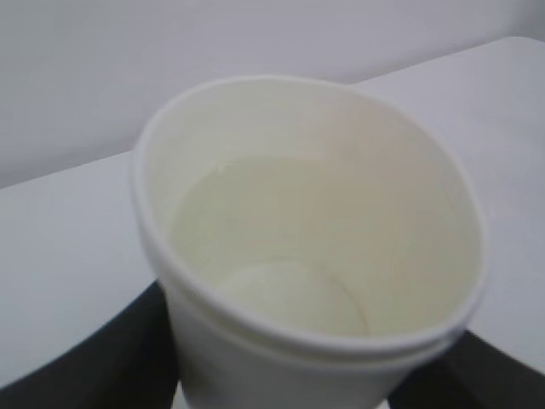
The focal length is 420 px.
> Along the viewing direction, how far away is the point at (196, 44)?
35.2 cm
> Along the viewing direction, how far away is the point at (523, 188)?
33.1 cm
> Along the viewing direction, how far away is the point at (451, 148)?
37.6 cm
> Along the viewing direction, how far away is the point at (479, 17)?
58.4 cm
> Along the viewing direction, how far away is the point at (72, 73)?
30.6 cm
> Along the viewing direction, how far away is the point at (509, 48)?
63.1 cm
